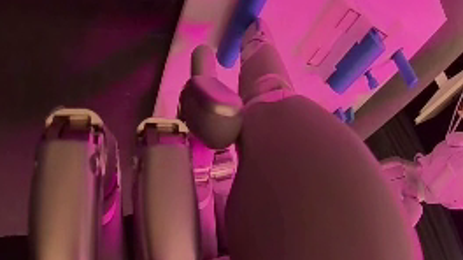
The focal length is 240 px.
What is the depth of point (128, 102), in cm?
16.1
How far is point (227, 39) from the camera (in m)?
0.144
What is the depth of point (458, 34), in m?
0.398
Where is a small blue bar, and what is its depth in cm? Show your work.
Location: (360, 55)
Edges: (331, 87), (380, 37)
Size in pixels = √((380 − 331)² + (87 − 37)²) = 70 px
Physical size ≈ 6.0 cm
Distance = focal length × physical size / size in pixels = 240 × 6.0 / 70 = 20.6 cm
